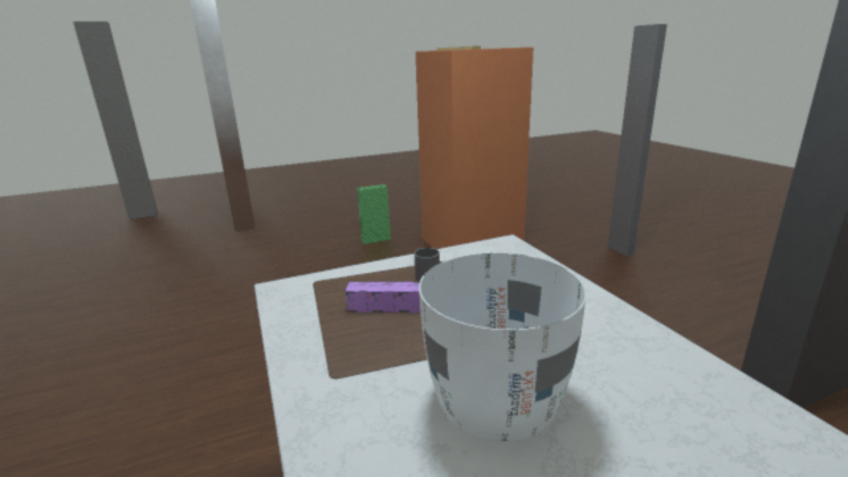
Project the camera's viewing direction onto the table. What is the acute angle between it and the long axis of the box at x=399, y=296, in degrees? ~85°
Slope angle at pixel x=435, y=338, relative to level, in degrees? ~87°
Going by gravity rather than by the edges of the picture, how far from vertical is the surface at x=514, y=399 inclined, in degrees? ~7°
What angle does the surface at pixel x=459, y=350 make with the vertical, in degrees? ~2°
